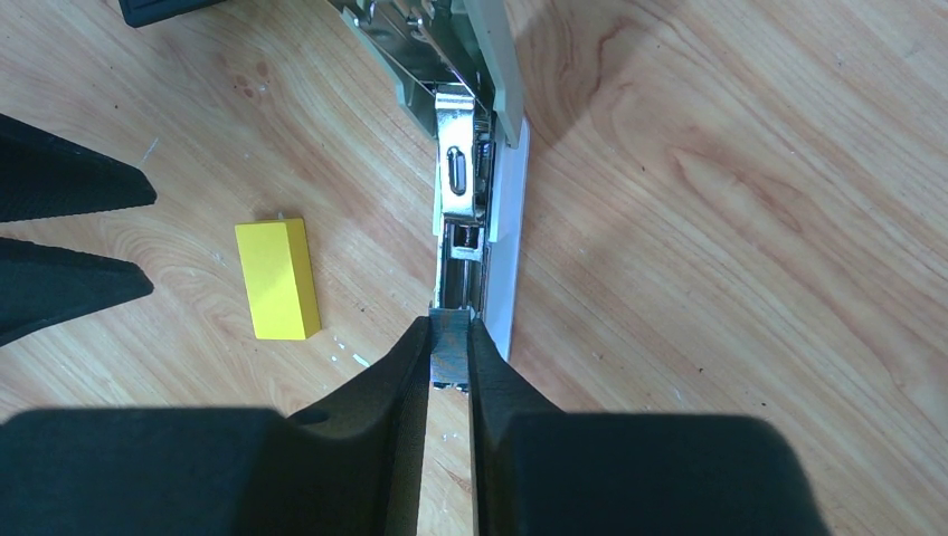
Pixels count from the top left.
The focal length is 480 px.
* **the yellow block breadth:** 2.7 cm.
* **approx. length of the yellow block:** 4.9 cm.
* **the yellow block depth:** 19.2 cm.
